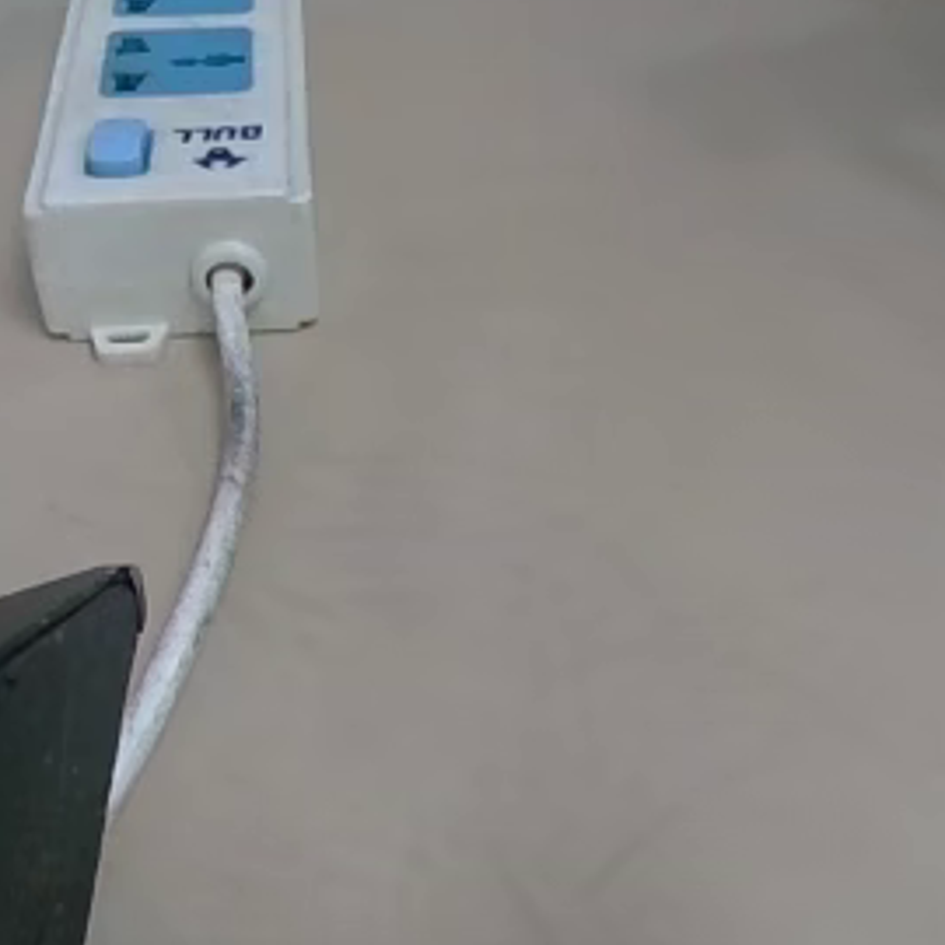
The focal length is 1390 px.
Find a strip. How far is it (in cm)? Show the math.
Pixel: (176, 54)
Opposite edges: (44, 130), (306, 115)
Size in pixels = √((306 − 44)² + (130 − 115)²) = 262 px
Actual size ≈ 5.2 cm
Distance from the camera = focal length × actual size ÷ size in pixels = 1390 × 5.2 ÷ 262 = 27.6 cm
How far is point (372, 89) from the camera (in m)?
0.355
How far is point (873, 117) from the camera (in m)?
0.352
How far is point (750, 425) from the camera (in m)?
0.264
